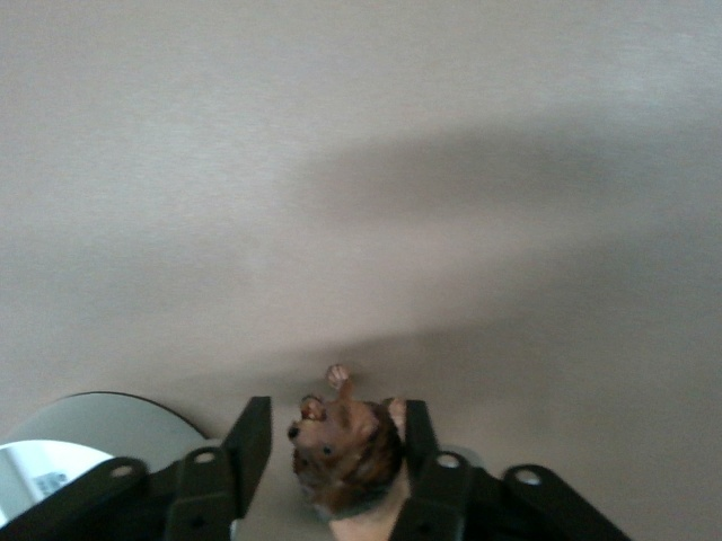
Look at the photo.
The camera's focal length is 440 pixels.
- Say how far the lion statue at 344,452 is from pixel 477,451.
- ~3.6 inches
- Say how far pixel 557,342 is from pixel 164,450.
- ~6.7 inches
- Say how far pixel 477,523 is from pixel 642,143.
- ~5.6 inches
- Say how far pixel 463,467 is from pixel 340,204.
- ~4.1 inches
